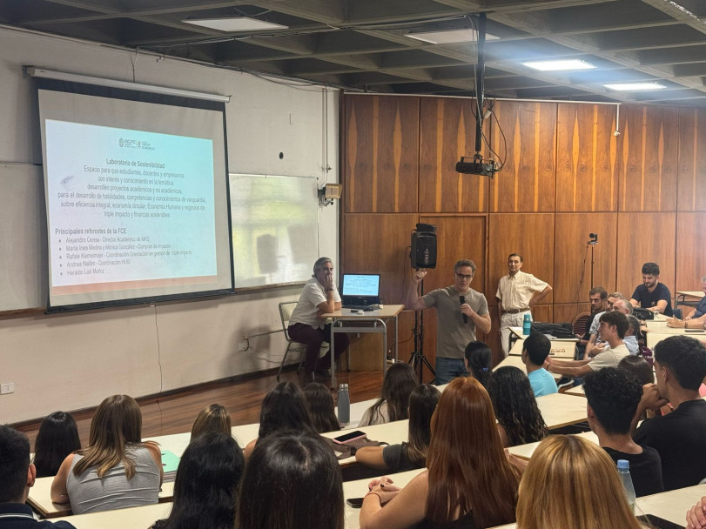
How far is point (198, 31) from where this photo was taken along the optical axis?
6418 mm

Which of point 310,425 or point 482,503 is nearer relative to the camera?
point 482,503

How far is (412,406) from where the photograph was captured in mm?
3082

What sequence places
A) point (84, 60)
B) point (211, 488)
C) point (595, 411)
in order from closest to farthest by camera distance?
1. point (211, 488)
2. point (595, 411)
3. point (84, 60)

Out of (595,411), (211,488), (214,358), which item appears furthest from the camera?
(214,358)

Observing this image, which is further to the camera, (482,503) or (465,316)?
(465,316)

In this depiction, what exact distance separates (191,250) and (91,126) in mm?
1594

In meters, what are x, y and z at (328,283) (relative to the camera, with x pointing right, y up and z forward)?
(-0.26, -0.20, 7.94)

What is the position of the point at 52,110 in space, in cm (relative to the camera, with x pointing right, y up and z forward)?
(-252, 129, 628)

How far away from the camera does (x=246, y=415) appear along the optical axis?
6.61 meters

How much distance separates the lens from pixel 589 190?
33.1 ft

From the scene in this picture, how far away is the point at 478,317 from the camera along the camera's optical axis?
257 inches

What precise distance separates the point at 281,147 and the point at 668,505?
664cm

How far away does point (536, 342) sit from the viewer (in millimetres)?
4652

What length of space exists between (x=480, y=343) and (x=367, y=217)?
455cm

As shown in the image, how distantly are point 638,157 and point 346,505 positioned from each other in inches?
349

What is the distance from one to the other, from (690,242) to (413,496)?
9.66m

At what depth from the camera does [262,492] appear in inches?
53.9

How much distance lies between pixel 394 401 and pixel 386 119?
575 cm

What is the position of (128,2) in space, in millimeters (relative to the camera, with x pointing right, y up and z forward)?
(-1733, 2025, 5781)

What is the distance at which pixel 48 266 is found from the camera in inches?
245

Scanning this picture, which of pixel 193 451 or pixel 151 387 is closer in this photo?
pixel 193 451

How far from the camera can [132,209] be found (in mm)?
6926
